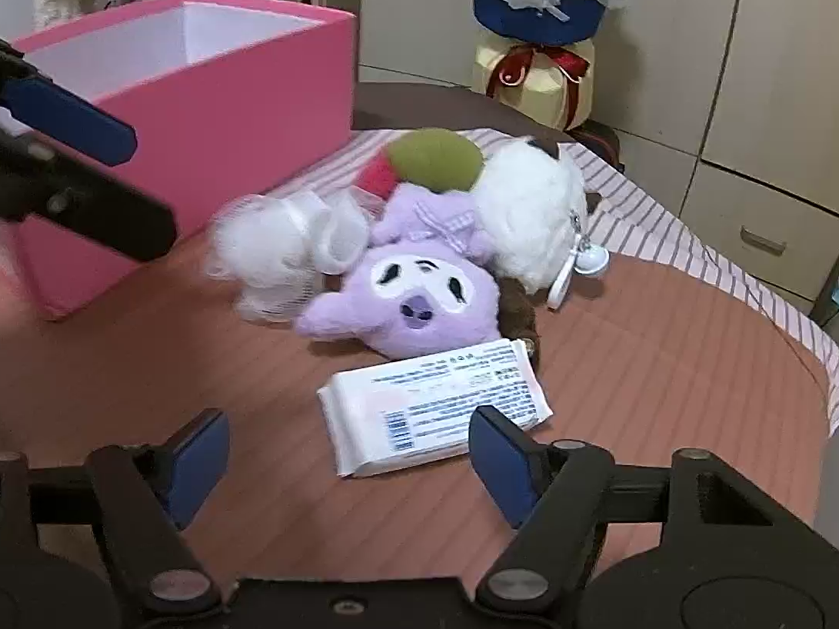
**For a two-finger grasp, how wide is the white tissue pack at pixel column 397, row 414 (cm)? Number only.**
4.3

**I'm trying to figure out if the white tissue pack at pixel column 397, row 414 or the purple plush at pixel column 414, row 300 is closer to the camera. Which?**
white tissue pack

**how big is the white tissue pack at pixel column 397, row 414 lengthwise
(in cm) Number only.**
9.2

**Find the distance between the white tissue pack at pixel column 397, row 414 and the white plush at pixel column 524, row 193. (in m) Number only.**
0.142

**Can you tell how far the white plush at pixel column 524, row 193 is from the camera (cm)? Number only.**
29.1

